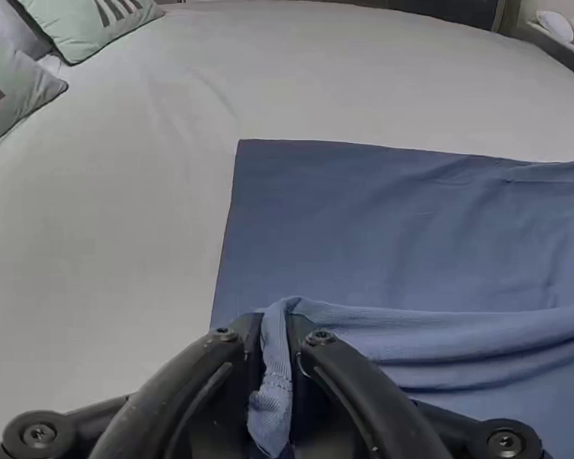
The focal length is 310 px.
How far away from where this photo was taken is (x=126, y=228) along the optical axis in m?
0.223

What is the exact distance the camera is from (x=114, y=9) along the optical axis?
21.07 inches

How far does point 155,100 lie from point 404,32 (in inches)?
25.48

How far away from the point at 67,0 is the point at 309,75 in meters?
0.592

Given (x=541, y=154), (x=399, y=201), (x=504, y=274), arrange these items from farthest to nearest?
(x=541, y=154)
(x=399, y=201)
(x=504, y=274)

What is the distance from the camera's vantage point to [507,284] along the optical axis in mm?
185

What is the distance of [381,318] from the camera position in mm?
166

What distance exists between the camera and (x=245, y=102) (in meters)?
0.353

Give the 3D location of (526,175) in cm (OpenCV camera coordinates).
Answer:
(26.7, -5.0, 27.2)

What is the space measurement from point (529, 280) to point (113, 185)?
1.175 feet

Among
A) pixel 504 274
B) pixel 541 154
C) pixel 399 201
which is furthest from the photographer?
pixel 541 154

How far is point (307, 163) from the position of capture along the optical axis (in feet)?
0.896

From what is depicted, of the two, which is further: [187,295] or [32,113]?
[32,113]

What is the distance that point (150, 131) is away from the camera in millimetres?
310

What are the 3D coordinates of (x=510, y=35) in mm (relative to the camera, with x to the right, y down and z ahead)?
(2027, -1631, 1880)

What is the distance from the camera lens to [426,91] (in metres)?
0.399

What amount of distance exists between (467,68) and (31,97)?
0.793m

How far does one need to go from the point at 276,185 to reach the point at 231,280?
0.093 meters

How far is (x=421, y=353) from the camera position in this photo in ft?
0.498

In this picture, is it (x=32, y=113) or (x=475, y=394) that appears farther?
(x=32, y=113)

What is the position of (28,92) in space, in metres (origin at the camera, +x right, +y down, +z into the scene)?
(-0.395, -0.194, 0.325)

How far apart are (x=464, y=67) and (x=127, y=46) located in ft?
2.375

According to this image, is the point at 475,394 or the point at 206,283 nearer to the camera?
the point at 475,394
